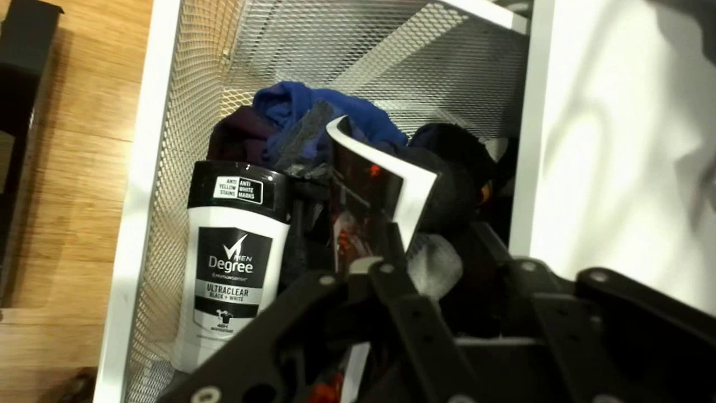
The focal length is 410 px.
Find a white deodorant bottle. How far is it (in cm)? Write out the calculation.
Location: (239, 199)
Edges: (186, 264), (279, 274)
Size in pixels = sqrt((279 - 186)**2 + (274 - 264)**2) = 94 px
True size ~ 6.1 cm
Depth = focal length * true size / size in pixels = 410 * 6.1 / 94 = 26.6 cm
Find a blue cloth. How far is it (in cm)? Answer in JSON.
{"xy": [284, 101], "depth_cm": 31.4}
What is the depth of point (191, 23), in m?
0.231
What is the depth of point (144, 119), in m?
0.199
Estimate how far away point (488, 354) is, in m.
0.092
